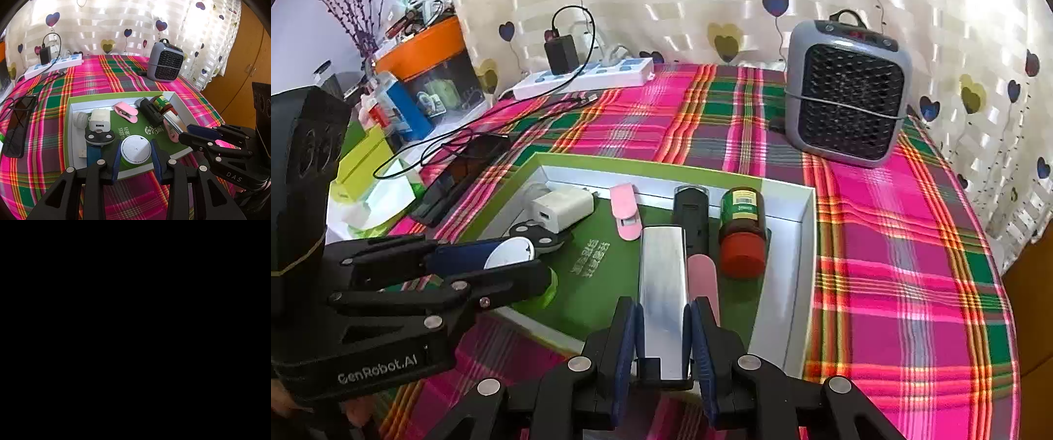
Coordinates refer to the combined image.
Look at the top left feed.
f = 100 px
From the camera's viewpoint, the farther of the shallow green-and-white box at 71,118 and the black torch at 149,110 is the black torch.
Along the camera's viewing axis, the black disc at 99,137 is 143mm out.
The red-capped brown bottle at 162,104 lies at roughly 213mm from the camera.
